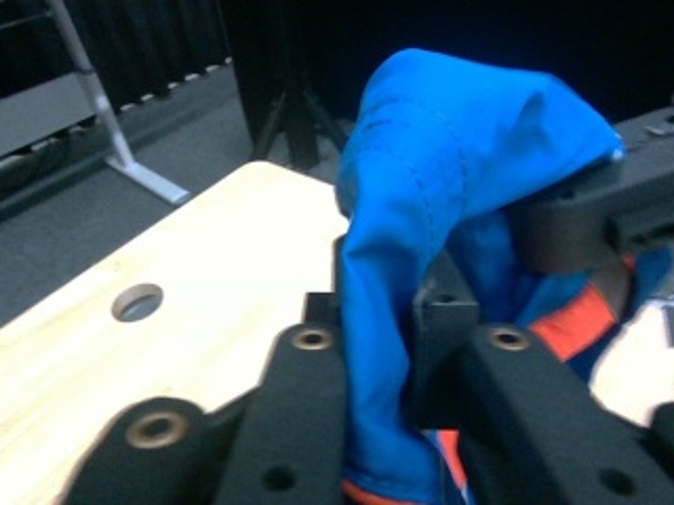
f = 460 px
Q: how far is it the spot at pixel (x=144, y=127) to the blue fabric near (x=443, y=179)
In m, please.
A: 2.237 metres
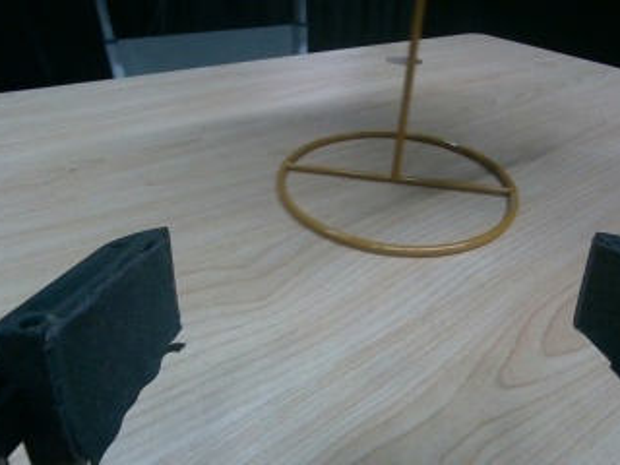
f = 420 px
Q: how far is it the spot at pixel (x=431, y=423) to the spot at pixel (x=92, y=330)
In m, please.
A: 0.125 metres
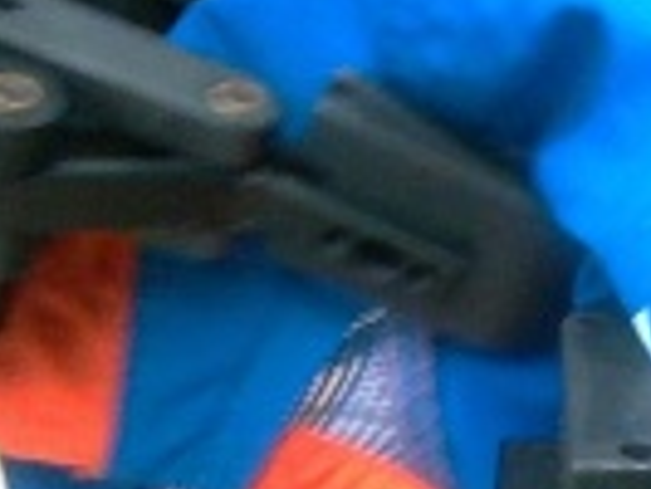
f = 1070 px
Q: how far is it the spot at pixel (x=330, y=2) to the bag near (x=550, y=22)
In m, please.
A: 0.026 metres
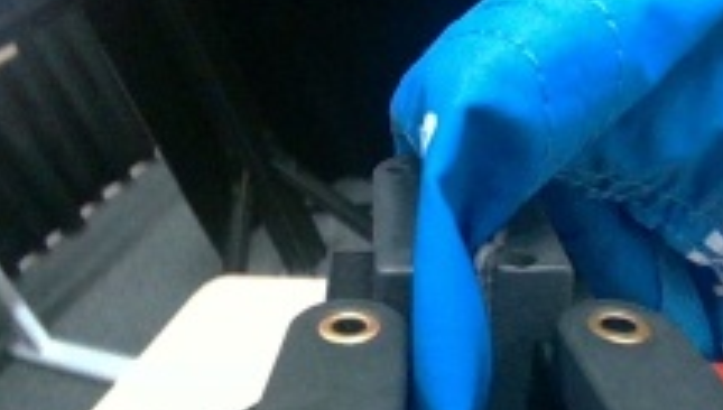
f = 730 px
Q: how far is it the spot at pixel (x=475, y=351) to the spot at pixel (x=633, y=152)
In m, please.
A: 0.038 metres
